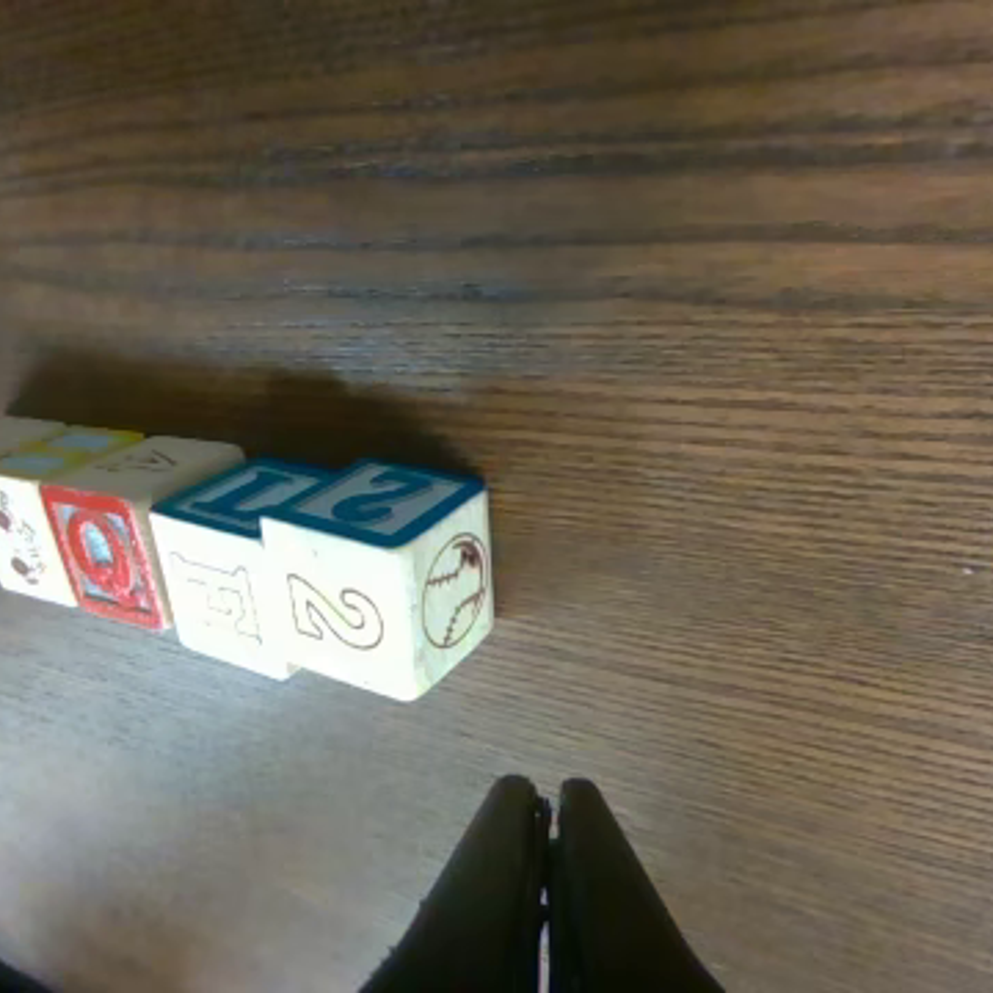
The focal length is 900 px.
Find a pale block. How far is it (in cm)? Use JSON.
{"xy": [373, 605], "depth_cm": 14.9}
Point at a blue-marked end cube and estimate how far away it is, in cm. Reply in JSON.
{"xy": [387, 500], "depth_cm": 15.8}
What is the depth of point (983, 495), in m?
0.124
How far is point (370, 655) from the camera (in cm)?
15.4
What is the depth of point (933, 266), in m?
0.116
